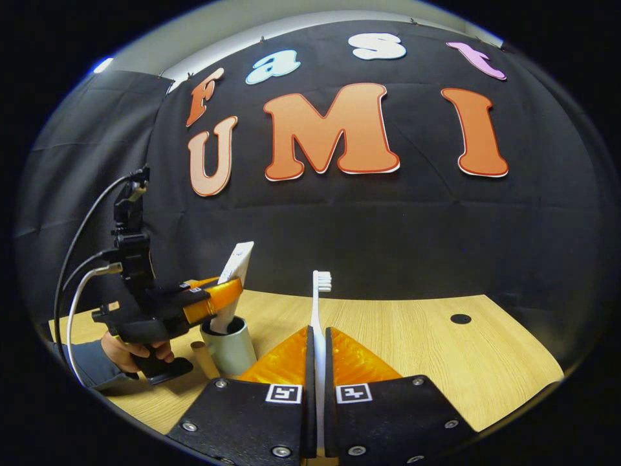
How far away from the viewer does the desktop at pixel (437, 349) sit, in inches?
10.0in.
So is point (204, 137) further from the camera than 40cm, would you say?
Yes.
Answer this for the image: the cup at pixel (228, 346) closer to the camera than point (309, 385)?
No.
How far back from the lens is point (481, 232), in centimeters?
39.0cm.
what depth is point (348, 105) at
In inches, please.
17.8in.
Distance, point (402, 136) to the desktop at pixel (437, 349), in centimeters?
52.9cm.
